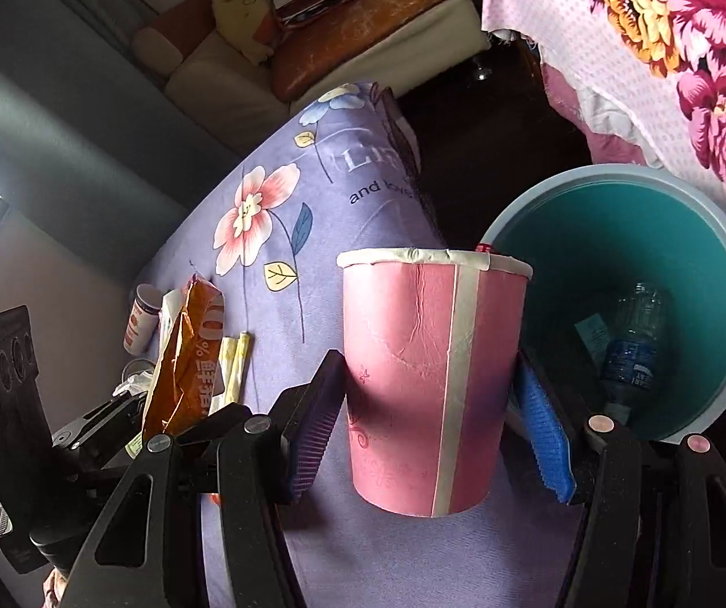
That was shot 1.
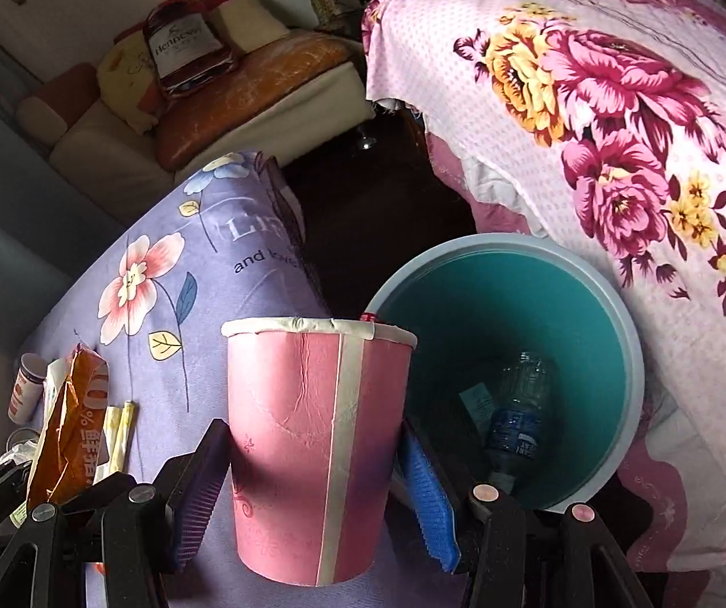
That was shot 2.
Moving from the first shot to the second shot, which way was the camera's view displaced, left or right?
right
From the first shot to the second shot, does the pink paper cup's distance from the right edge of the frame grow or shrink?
grow
